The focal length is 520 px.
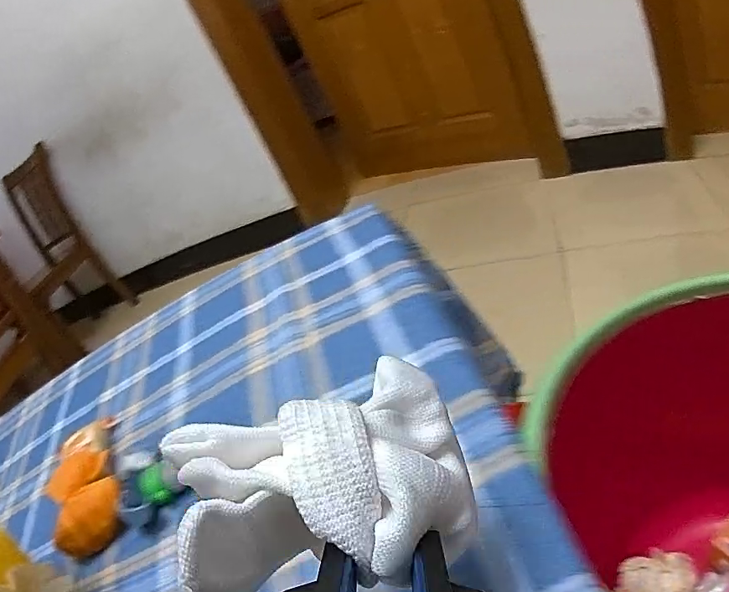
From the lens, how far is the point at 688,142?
1.436 meters

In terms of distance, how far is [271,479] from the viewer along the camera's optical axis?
0.366 feet

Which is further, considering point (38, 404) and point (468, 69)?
point (468, 69)

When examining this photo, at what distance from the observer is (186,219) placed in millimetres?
2069

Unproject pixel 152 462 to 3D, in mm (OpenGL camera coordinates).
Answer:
(-129, -94, -281)

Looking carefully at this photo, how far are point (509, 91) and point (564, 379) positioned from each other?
1666mm

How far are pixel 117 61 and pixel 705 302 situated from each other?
79.36 inches

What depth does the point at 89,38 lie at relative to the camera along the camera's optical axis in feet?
5.290

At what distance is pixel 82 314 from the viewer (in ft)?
8.056

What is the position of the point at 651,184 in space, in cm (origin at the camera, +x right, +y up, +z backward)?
(85.5, 38.3, -139.2)

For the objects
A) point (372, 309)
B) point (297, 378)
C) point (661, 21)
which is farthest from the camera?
point (661, 21)

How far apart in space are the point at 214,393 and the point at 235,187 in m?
1.736

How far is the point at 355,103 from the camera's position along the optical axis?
201.9cm

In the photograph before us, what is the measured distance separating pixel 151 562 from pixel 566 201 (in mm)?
1504

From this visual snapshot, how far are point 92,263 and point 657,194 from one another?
2205 mm

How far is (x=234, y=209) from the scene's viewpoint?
79.04 inches

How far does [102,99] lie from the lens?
5.799 feet

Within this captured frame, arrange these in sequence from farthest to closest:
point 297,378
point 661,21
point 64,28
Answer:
1. point 64,28
2. point 661,21
3. point 297,378

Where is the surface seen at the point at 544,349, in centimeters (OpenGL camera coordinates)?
(36.8, -10.1, -101.9)

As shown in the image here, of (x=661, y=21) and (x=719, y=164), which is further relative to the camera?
(x=719, y=164)

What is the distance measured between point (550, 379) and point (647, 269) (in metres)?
1.014

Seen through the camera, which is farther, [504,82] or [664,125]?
[504,82]

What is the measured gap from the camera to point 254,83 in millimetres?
1656
